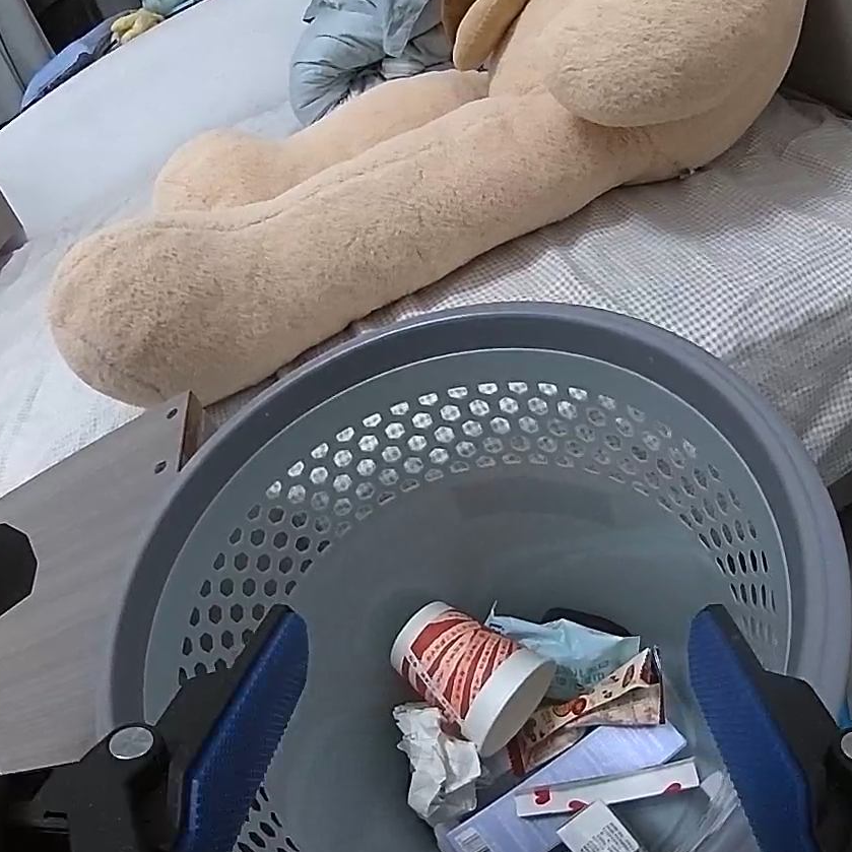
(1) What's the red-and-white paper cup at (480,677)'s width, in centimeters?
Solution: 5.6 centimeters
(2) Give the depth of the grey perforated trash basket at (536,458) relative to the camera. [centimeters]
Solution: It's 31.1 centimeters away.
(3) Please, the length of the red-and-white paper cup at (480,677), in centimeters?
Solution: Roughly 9.0 centimeters.
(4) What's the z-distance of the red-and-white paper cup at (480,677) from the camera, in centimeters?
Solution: Close to 32.9 centimeters.
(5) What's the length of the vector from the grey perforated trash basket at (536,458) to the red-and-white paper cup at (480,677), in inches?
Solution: About 4.9 inches, straight-line.
